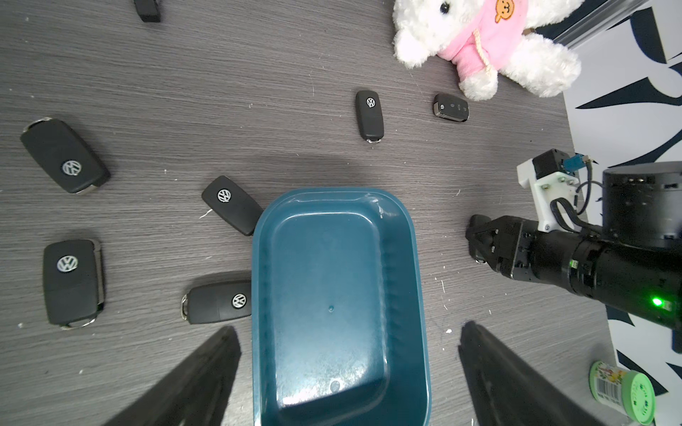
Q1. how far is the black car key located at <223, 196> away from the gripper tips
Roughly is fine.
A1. 8 inches

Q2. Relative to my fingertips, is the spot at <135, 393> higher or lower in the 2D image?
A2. lower

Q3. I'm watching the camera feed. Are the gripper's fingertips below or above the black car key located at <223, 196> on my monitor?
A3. below

